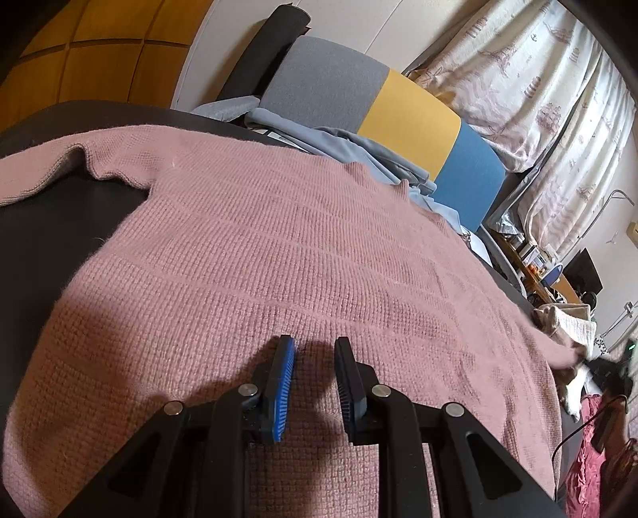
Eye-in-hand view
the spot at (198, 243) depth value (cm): 14.3
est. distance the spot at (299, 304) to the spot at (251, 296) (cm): 2.9
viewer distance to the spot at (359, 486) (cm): 8.3
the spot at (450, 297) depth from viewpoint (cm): 22.7
